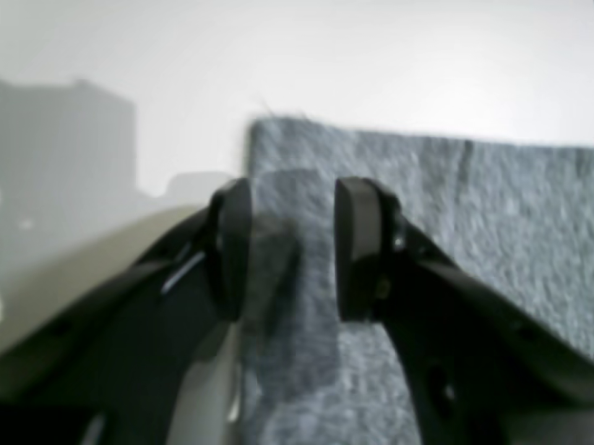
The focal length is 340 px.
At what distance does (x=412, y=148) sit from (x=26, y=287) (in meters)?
0.144

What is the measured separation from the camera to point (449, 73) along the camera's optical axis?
156 millimetres

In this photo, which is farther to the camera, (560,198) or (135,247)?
(560,198)

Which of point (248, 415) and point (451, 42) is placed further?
point (451, 42)

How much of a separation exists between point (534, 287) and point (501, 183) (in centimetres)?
4.8

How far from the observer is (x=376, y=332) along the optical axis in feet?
0.403

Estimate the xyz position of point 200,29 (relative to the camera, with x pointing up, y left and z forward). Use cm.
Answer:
(7.3, 3.6, 12.8)

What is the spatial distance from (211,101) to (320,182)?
50 millimetres

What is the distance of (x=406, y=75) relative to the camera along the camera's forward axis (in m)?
0.149

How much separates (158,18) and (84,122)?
1.89 inches

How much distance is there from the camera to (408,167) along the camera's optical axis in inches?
5.47

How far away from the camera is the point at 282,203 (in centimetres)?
12.4

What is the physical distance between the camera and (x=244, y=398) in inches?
4.37

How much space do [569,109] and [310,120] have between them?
14.3 cm

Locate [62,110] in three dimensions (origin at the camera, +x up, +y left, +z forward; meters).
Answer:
(0.036, 0.075, 0.109)

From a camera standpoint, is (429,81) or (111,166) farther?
(429,81)

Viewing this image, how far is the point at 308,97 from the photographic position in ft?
0.441

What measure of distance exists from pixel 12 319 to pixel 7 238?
0.078 feet

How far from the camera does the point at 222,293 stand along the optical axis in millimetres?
91

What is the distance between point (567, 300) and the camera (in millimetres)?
148

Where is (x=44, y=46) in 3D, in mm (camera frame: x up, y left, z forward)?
(58, 83, 111)
